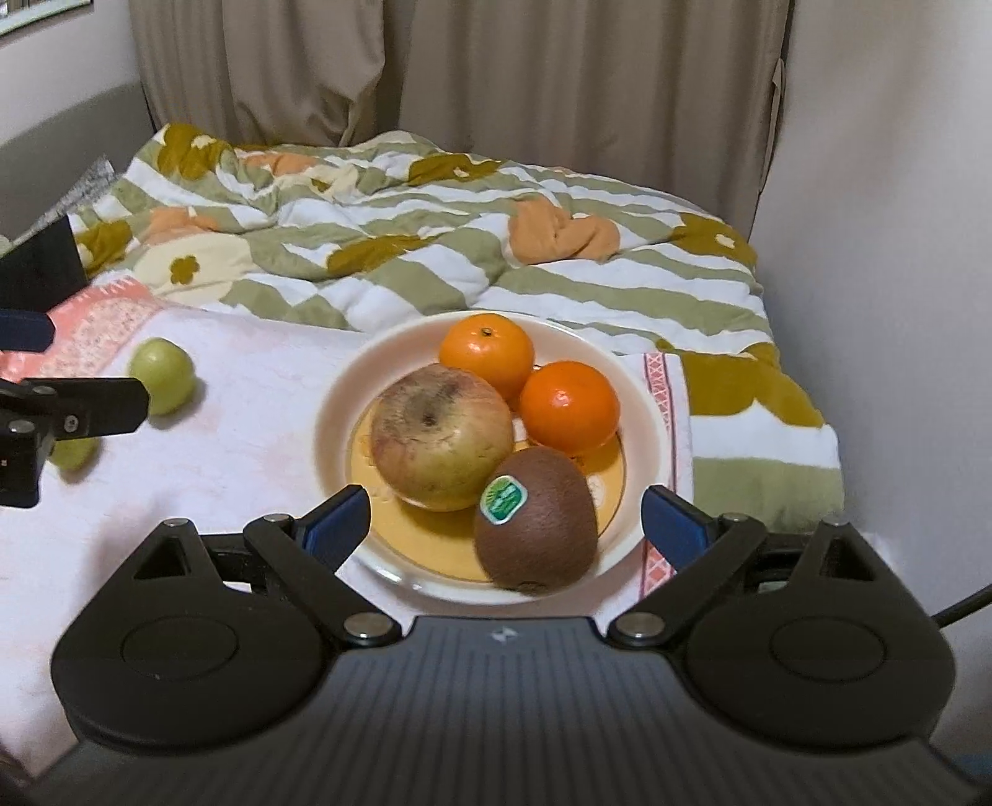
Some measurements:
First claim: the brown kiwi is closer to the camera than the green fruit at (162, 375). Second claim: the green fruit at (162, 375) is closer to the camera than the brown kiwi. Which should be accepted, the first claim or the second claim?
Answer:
The first claim
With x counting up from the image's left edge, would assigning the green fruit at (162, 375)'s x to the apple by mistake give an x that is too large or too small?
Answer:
Too small
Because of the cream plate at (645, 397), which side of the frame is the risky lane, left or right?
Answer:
Right
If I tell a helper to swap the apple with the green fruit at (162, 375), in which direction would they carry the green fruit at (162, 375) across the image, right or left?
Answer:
Right
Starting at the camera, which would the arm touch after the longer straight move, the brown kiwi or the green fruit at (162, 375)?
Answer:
The green fruit
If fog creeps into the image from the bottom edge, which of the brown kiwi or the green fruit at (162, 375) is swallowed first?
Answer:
The brown kiwi
